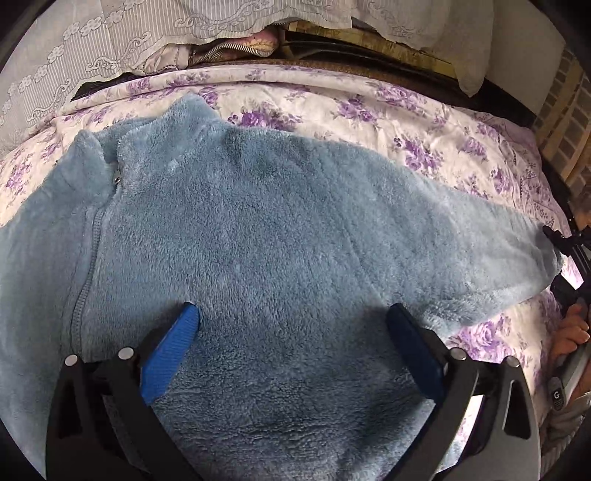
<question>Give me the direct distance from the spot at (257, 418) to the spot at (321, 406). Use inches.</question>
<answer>1.2</answer>
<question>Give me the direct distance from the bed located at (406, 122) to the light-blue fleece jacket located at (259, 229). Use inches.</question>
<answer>8.4</answer>
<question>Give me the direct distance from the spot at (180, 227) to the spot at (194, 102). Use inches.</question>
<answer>5.2</answer>
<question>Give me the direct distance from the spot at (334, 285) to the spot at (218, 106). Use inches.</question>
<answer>7.7</answer>
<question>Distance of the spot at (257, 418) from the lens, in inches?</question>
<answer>3.2</answer>
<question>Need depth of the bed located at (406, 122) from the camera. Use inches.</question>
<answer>8.1</answer>
